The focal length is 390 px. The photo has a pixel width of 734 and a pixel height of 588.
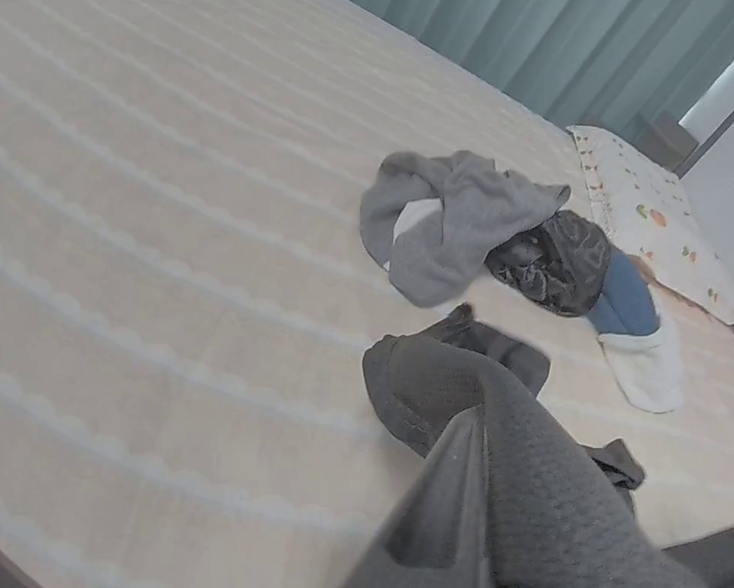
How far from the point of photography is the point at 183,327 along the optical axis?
1.048 feet

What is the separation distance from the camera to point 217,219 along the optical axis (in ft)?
1.278

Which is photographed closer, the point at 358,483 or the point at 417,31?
the point at 358,483

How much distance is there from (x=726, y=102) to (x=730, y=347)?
1009 mm

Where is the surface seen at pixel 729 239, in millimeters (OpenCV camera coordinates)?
(962, -109, 744)

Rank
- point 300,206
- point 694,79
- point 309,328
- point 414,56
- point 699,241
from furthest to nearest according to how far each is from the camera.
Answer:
point 694,79
point 414,56
point 699,241
point 300,206
point 309,328

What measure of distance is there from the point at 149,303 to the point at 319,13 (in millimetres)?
855

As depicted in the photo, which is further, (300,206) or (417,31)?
(417,31)

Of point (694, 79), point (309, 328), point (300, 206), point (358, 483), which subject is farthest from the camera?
point (694, 79)

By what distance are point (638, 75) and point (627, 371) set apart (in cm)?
136.3

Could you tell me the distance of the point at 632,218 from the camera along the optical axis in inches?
25.75

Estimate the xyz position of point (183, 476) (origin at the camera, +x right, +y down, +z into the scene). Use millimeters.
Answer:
(-127, 123, 261)

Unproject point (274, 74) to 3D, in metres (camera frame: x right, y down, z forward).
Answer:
(-0.167, -0.340, 0.582)

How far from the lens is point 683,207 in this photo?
849 millimetres

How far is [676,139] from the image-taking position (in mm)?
1066

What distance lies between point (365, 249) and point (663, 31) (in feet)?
4.930

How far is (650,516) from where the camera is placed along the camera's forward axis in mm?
337

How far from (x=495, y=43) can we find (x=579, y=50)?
1.089 feet

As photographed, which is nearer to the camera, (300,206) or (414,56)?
(300,206)

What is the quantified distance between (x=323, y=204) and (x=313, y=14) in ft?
2.197

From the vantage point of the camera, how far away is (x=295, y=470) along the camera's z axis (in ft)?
0.949

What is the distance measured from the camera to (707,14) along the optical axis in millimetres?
824

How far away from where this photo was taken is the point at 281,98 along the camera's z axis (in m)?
0.551
